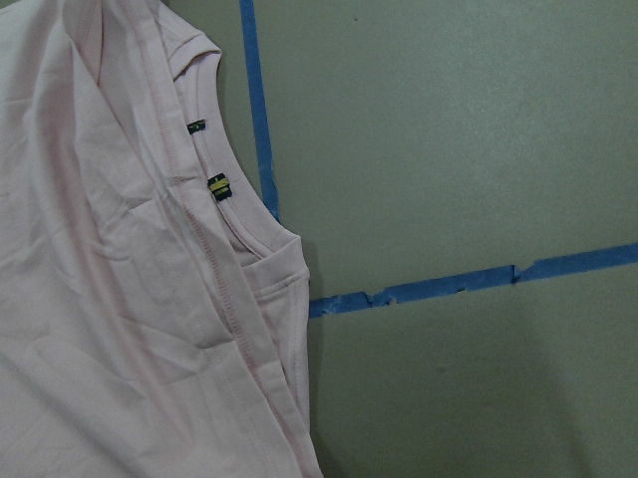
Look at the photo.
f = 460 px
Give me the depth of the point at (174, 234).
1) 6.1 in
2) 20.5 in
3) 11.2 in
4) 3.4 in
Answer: 3
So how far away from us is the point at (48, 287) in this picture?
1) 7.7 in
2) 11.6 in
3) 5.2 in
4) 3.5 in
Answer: 2
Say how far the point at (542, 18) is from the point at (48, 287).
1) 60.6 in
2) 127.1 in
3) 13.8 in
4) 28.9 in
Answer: 3
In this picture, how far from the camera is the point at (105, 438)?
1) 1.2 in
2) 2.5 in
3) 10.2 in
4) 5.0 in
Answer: 3
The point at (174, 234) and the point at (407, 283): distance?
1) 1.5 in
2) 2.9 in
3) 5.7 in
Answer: 3
